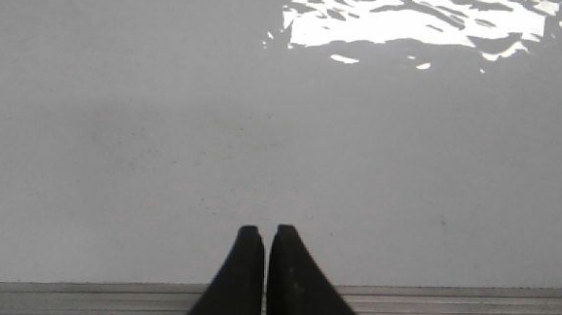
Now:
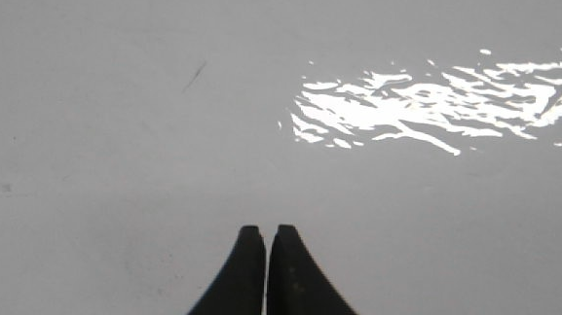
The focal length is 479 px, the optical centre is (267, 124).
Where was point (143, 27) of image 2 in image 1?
out of view
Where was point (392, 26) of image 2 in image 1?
out of view
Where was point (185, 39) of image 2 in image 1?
out of view
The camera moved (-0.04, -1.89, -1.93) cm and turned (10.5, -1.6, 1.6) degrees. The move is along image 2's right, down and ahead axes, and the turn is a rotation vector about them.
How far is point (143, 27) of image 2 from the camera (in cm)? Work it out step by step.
Match in image 1: out of view, so can't triangulate
Estimated depth ≈ 21.8 cm
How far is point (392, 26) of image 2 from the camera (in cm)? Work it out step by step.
Match in image 1: out of view, so can't triangulate
Estimated depth ≈ 21.2 cm
